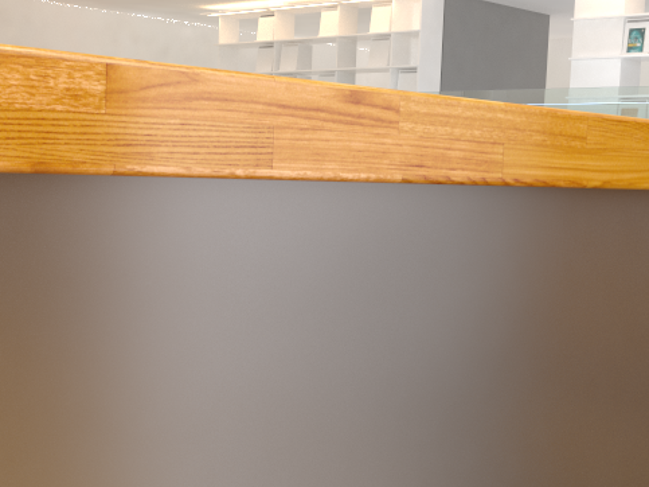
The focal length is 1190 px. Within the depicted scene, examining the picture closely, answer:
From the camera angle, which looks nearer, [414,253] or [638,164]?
[414,253]

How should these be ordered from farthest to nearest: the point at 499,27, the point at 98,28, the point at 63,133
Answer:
the point at 98,28, the point at 499,27, the point at 63,133

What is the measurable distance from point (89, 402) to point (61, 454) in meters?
0.03

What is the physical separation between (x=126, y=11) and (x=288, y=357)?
45.1 ft

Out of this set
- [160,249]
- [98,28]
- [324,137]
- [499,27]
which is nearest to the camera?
[160,249]

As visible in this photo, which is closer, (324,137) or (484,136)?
(324,137)

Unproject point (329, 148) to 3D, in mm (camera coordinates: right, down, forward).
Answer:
(3, -47, 602)

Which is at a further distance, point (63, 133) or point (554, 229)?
point (554, 229)

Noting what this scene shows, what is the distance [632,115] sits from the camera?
143 inches

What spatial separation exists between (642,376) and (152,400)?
1.55ft

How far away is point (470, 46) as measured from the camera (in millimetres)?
12092

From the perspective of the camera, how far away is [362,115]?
0.62 m

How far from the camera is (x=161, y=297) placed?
21.2 inches

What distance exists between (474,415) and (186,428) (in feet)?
0.78

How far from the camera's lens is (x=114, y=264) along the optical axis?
1.70 feet

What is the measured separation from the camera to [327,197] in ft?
2.02

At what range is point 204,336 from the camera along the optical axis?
0.56m

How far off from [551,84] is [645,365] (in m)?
14.8

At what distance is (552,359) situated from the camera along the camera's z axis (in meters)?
0.79

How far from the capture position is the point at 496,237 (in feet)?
2.41

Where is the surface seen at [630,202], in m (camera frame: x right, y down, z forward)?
(0.22, -0.03, 0.85)

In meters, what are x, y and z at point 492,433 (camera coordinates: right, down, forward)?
(0.11, 0.12, 0.75)

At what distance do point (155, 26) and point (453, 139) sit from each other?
14.1 meters
